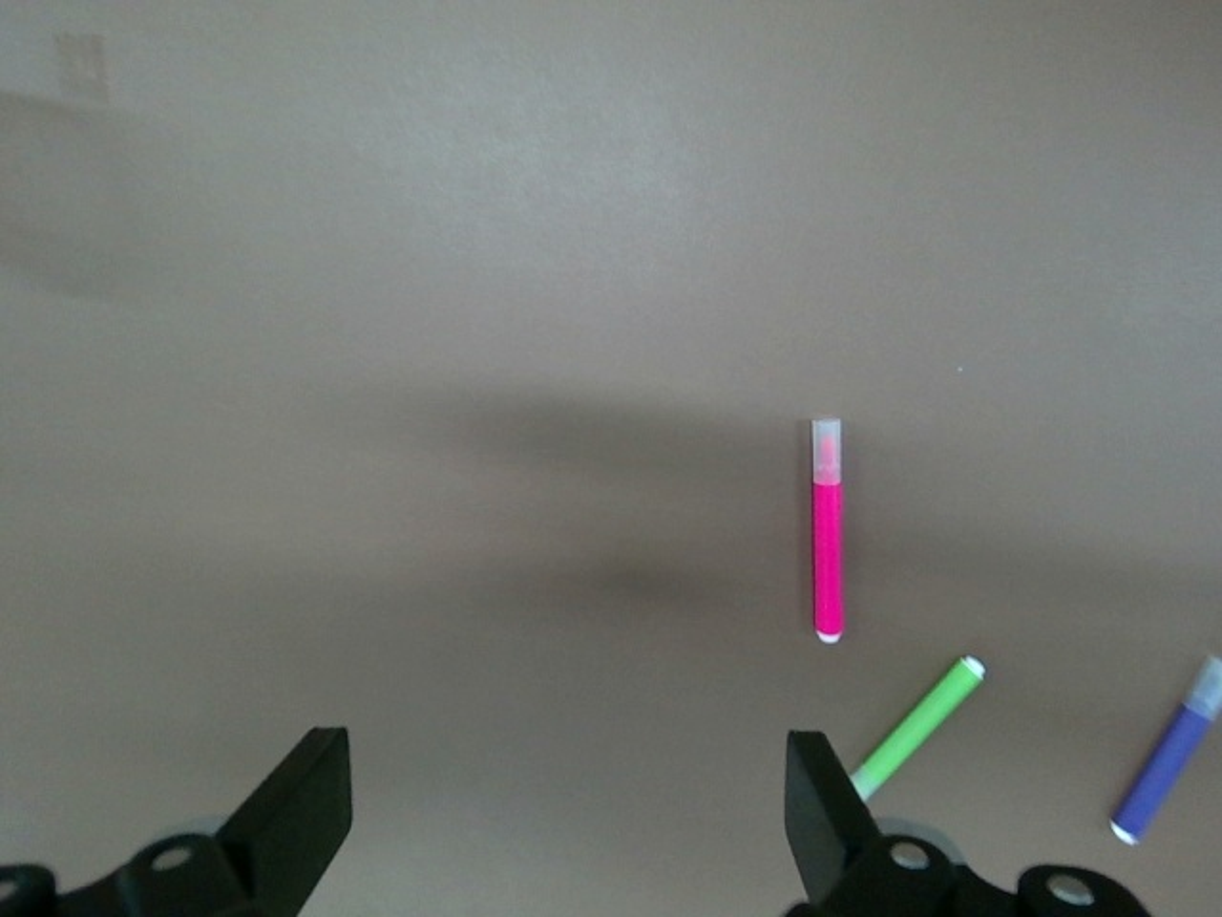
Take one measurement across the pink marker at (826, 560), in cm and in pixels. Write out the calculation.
Actual size ≈ 13.3 cm
Opposite edges: (825, 419), (828, 642)
Size in pixels = √((828 - 825)² + (642 - 419)²) = 223 px
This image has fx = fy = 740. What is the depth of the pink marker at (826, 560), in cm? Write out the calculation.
Depth = focal length × actual size / size in pixels = 740 × 13.3 / 223 = 44.1 cm
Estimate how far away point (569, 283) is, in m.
0.39
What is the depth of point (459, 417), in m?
0.41
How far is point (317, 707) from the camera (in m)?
0.45
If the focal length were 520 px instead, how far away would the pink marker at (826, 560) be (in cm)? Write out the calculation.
Depth = focal length × actual size / size in pixels = 520 × 13.3 / 223 = 31.0 cm
